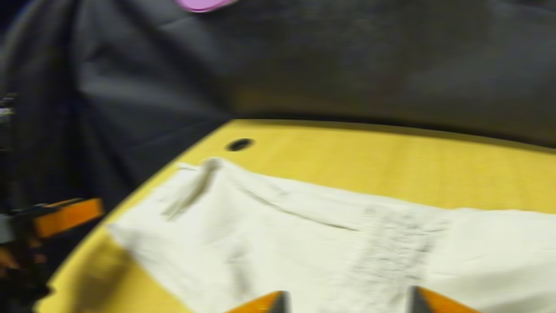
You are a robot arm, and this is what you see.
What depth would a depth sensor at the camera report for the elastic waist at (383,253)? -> 19.1 cm.
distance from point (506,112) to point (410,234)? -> 36.2 cm.
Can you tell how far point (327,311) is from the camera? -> 17.3 cm.
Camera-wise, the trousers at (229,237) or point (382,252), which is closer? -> Point (382,252).
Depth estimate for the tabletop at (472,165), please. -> 34.8 cm.
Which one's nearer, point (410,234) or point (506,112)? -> Point (410,234).
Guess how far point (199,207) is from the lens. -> 37.4 cm.
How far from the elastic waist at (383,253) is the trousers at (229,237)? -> 19.2 cm.
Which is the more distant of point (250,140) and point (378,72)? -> Point (250,140).
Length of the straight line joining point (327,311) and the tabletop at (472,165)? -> 36.5 cm.
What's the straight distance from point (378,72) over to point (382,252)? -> 36.6 cm.
